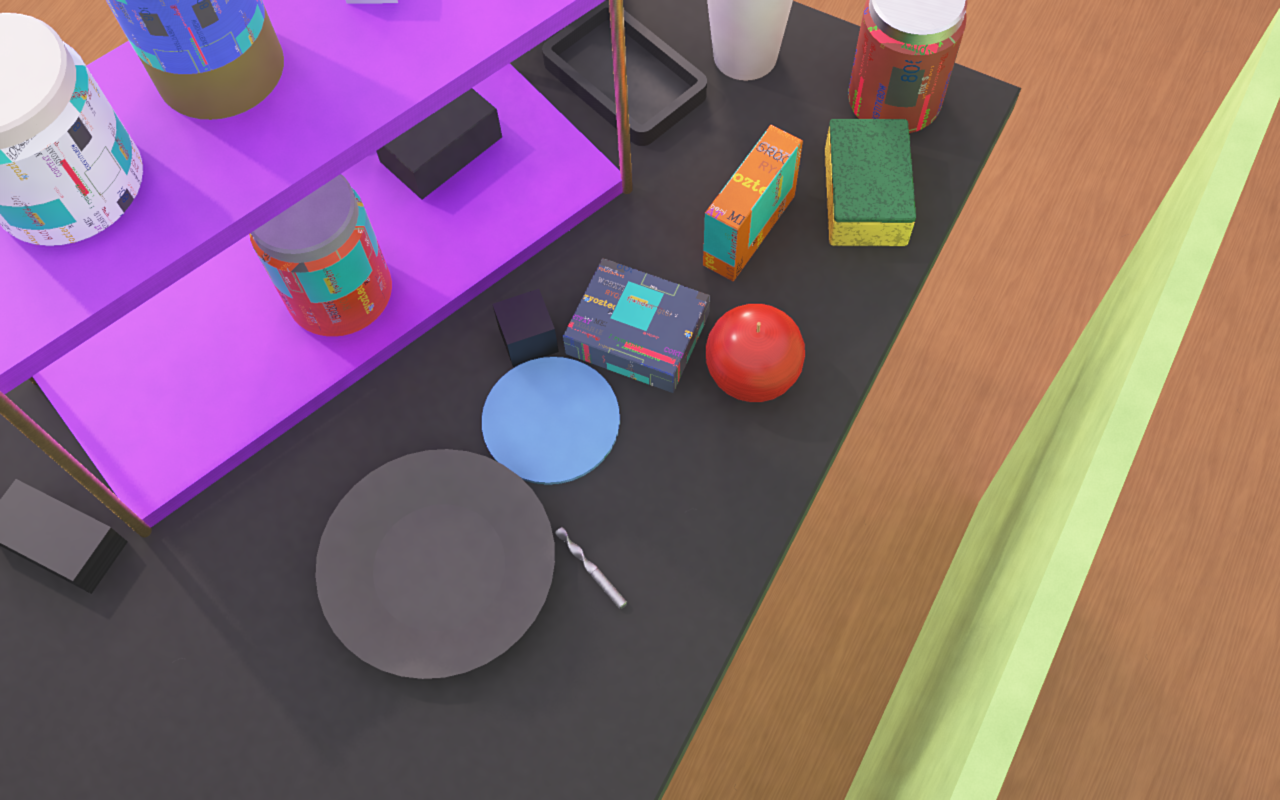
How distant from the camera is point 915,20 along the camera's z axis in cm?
89.0

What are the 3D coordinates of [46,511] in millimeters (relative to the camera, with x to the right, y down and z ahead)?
(-395, 74, 841)

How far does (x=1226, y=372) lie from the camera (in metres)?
1.761

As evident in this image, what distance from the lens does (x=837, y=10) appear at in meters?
2.058

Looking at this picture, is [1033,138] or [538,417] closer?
[538,417]

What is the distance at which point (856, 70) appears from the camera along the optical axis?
962mm

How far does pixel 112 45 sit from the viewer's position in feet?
6.771

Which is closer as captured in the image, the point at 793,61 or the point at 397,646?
the point at 397,646

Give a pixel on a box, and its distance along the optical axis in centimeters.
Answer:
[751, 202], 88.3 centimeters

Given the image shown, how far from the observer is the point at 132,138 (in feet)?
2.387

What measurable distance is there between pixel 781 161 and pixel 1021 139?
1.172 metres

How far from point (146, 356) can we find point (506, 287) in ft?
0.859

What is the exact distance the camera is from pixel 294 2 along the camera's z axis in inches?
30.27

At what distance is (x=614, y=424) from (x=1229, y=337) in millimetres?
1241

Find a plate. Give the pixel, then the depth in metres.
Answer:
(435, 563), 0.845 metres

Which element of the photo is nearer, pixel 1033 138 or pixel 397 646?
pixel 397 646

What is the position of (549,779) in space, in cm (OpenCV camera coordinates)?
(-5.6, 23.6, 78.7)

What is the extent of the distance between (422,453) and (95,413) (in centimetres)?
23.6

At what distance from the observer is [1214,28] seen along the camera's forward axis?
2.023 meters
